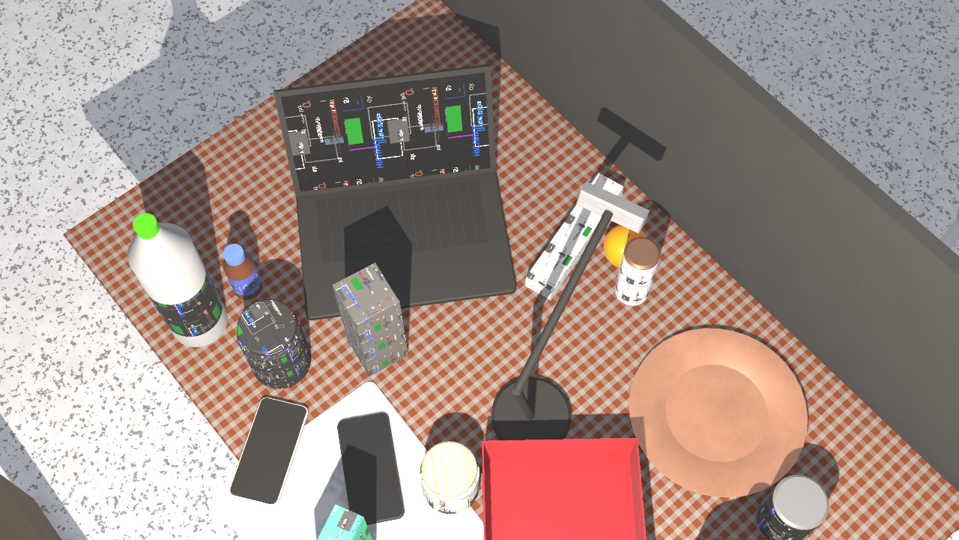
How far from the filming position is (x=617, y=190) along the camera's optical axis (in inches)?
70.75

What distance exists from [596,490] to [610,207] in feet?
1.402

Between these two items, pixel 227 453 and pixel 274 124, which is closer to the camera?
pixel 274 124

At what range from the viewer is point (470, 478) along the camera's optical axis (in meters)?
1.523

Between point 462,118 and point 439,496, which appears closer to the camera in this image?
point 439,496

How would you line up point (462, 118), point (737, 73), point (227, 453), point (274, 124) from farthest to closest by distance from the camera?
point (227, 453)
point (274, 124)
point (462, 118)
point (737, 73)

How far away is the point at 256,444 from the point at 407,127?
531mm

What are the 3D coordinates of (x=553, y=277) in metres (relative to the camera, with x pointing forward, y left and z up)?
(1.729, -0.113, -0.012)

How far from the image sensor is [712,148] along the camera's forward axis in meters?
1.580

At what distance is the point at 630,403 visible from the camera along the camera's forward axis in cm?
165.9

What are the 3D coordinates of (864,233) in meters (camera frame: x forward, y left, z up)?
(1.416, -0.482, 0.046)

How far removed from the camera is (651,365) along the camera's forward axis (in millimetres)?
1687

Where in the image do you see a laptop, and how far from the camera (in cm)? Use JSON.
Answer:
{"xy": [398, 186], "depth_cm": 182.6}

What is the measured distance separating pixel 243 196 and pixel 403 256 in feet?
0.946

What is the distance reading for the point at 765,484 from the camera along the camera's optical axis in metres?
1.606

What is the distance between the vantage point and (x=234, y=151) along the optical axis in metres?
1.870

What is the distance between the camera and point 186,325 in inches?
64.63

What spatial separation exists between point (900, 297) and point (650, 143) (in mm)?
452

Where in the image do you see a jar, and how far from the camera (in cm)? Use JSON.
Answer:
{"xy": [449, 478], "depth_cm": 152.3}
